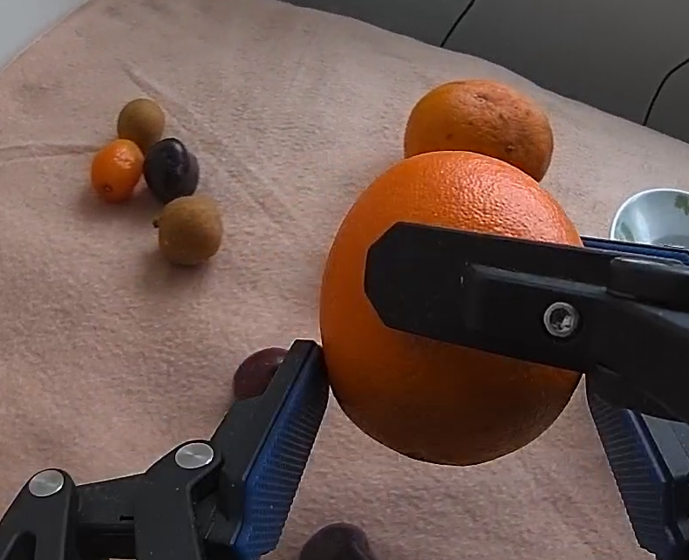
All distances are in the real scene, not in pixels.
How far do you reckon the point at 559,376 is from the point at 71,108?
approx. 10.3 in
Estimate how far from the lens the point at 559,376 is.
approx. 3.8 in
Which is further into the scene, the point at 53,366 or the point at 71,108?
the point at 71,108
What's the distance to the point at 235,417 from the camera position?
approx. 3.7 in
